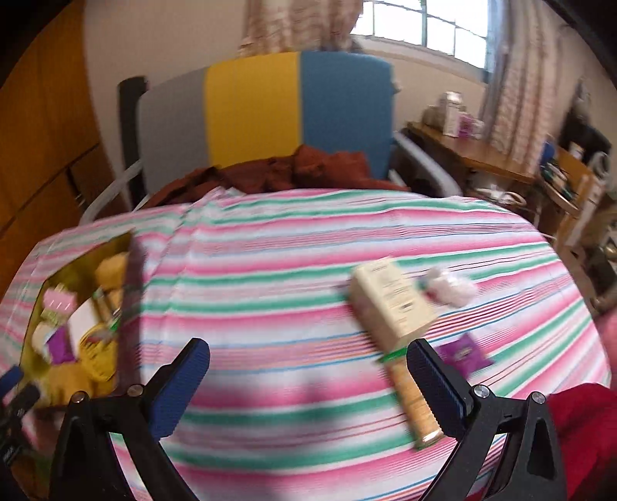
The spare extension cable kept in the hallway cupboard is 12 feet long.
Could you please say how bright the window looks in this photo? Very bright, overexposed
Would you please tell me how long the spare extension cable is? 12 feet
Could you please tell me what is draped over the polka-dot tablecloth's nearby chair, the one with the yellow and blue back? A reddish-brown cloth is by the chair, but the tablecloth is striped rather than polka-dot.
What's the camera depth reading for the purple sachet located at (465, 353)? 19.8cm.
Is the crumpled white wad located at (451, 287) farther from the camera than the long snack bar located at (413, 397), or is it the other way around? The crumpled white wad.
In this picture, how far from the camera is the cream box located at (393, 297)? 22.9cm.
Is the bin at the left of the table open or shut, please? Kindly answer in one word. Open
